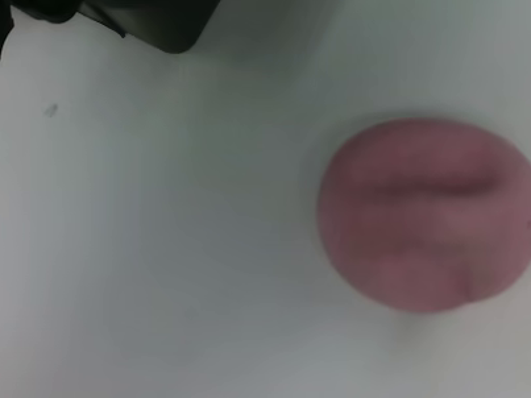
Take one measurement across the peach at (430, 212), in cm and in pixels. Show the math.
Actual size ≈ 6.3 cm
Edges: (430, 119), (430, 312)
Apparent size = 312 − 119 = 193 px
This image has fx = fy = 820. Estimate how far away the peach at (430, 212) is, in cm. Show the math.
Depth = focal length × actual size / apparent size = 820 × 6.3 / 193 = 26.8 cm
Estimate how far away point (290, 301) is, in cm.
29.0
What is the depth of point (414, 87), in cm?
28.9
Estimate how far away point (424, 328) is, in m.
0.29
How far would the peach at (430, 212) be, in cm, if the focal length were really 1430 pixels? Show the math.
Depth = focal length × actual size / apparent size = 1430 × 6.3 / 193 = 46.7 cm
